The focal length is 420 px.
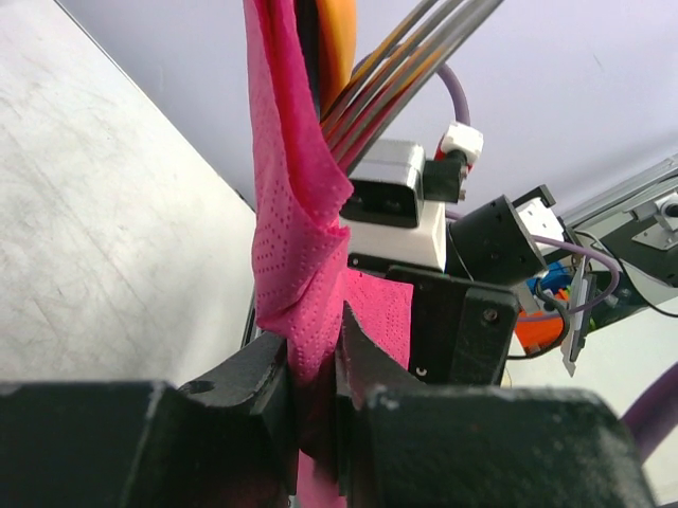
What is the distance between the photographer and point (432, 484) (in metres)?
0.029

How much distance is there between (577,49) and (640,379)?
2330 millimetres

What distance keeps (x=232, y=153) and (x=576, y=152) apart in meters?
0.573

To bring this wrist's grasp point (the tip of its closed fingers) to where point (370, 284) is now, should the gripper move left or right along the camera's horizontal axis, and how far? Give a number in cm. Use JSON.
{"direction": "right", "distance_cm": 1.9}

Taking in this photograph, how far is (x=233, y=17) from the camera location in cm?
56.7

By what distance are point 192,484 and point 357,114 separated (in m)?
0.077

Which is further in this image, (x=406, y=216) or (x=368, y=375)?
(x=406, y=216)

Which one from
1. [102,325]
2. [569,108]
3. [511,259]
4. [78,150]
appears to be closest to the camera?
[511,259]

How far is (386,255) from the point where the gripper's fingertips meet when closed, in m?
0.078

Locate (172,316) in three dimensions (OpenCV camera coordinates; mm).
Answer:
(-158, 56, 399)

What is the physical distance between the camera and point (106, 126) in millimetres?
460

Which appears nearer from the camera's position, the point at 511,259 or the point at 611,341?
the point at 511,259

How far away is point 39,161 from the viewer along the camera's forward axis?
358mm

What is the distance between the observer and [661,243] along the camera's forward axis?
2.287ft

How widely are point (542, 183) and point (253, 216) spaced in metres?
0.499

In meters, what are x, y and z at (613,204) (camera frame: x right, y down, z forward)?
(0.482, -0.094, 0.718)

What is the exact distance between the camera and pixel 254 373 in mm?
82

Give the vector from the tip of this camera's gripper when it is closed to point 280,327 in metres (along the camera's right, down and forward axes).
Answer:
(-0.007, -0.002, -0.061)

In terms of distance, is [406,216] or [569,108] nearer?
[406,216]

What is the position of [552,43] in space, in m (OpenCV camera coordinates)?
(0.312, -0.311, 0.595)

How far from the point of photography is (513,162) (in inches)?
27.61

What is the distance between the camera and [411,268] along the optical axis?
0.212 meters

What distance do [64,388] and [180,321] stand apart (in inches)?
15.68

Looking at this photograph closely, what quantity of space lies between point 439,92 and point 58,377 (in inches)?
23.54

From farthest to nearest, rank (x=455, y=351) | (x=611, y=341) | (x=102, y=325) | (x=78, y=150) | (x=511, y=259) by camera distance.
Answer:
(x=611, y=341)
(x=78, y=150)
(x=102, y=325)
(x=511, y=259)
(x=455, y=351)

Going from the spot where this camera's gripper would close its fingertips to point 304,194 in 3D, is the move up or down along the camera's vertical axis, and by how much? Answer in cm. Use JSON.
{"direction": "up", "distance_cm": 2.9}

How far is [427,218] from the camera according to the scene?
7.95 inches
